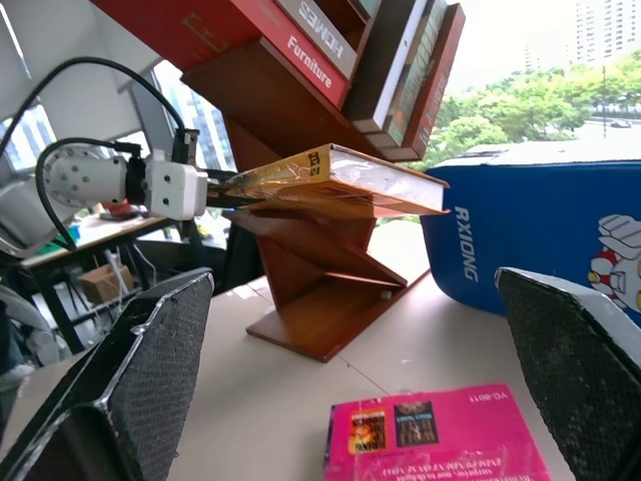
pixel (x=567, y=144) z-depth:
39.8 cm
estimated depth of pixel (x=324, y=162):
26.0 cm
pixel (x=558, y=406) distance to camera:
7.5 cm
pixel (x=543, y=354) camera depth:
8.0 cm
